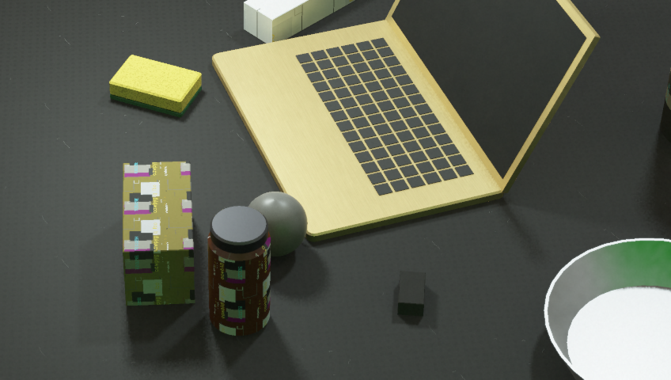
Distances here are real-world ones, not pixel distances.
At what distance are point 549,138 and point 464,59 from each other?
131mm

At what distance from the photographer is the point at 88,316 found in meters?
1.81

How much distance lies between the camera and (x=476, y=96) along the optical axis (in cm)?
201.2

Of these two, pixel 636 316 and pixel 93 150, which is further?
pixel 93 150

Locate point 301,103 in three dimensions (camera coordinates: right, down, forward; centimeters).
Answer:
(-3.9, -9.8, 205.8)

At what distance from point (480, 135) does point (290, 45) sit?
0.28 meters

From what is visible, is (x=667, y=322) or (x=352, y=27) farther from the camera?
(x=352, y=27)

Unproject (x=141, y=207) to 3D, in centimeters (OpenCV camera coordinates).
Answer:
(-19.5, 1.8, 182.1)

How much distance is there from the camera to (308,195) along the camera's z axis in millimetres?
1938

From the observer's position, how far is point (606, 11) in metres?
2.23

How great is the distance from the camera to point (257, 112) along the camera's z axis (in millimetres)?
2043

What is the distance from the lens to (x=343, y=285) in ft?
6.08

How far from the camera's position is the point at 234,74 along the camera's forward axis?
2095 mm

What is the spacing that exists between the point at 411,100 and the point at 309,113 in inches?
4.68

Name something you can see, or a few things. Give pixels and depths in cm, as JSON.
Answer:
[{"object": "laptop", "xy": [407, 106], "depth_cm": 205.9}, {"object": "sponge", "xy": [155, 85], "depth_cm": 205.2}]

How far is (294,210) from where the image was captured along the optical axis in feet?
6.06

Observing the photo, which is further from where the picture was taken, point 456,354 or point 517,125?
point 517,125

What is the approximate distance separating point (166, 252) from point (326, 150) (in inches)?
11.38
